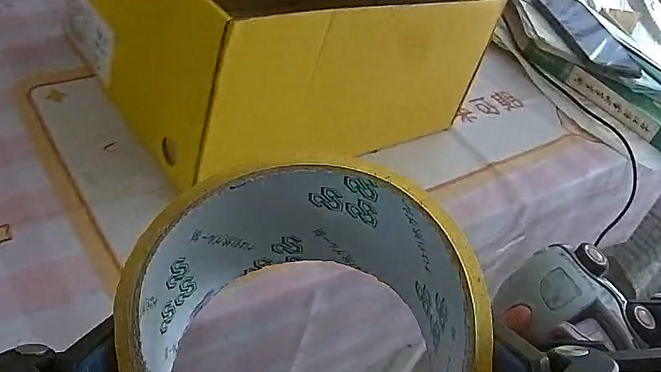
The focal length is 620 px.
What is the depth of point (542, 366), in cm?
10.2
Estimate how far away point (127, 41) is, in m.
0.370
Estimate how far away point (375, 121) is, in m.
0.413
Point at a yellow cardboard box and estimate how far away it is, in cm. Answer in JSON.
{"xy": [246, 26], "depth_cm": 28.6}
